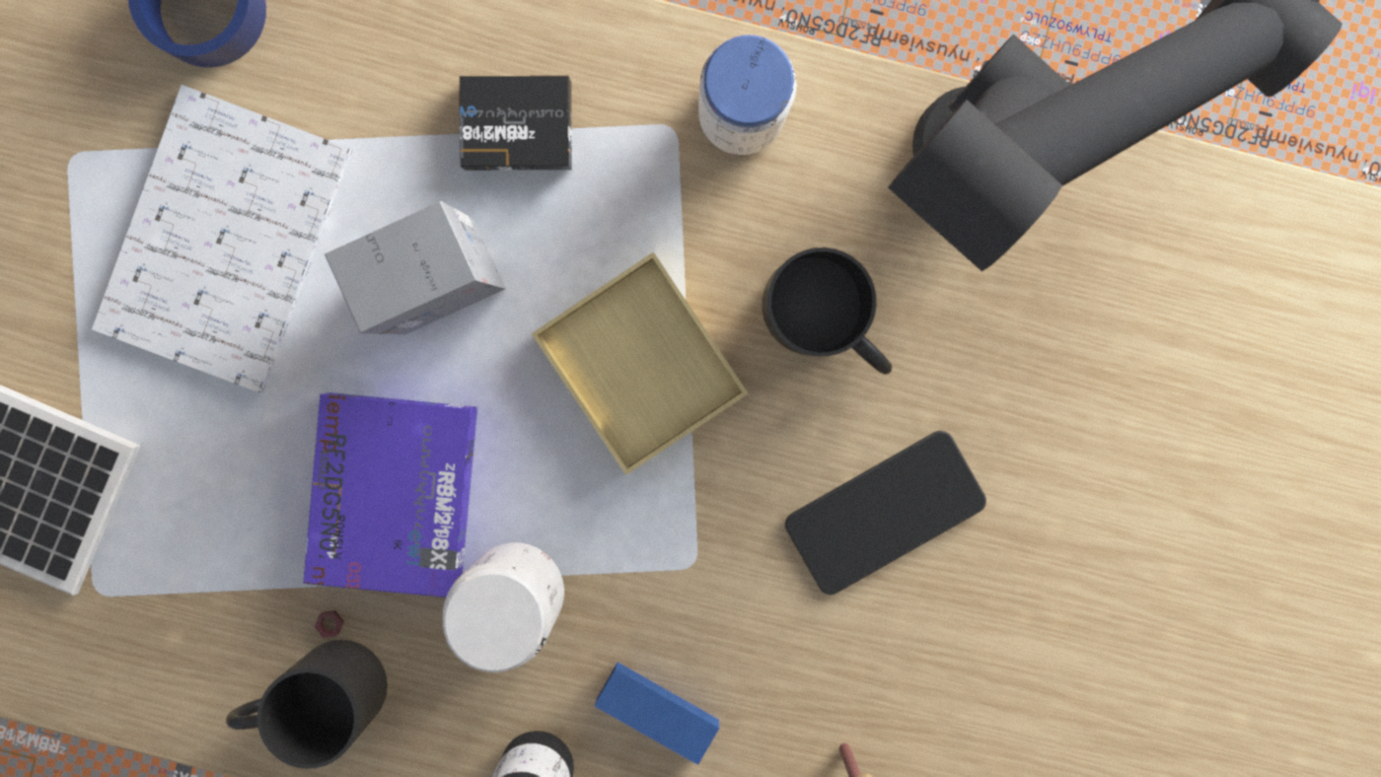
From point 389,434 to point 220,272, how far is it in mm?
190

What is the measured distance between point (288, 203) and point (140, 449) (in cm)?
23.2

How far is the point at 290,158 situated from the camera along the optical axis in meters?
1.187

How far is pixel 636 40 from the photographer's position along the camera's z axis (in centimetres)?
119.5

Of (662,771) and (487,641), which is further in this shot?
(662,771)

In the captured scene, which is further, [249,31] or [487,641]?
[249,31]

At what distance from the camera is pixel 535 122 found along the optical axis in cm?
116.8

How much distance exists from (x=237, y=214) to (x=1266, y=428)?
84.0cm

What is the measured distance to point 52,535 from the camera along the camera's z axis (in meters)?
1.189

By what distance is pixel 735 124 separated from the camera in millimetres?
1055

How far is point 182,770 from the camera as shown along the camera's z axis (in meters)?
1.856

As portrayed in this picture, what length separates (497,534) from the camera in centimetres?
120.7

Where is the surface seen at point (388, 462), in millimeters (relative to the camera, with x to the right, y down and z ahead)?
(-236, 58, 1169)

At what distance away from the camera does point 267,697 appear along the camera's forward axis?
111.1 centimetres

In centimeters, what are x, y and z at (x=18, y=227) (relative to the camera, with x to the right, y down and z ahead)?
(-53.8, -12.9, 119.9)

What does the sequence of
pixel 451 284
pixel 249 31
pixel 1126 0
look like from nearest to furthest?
pixel 451 284 < pixel 249 31 < pixel 1126 0

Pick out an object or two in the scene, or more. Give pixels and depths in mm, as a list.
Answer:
- phone [885,512]: 1198 mm
- jar [503,607]: 1071 mm

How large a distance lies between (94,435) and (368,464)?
225 mm
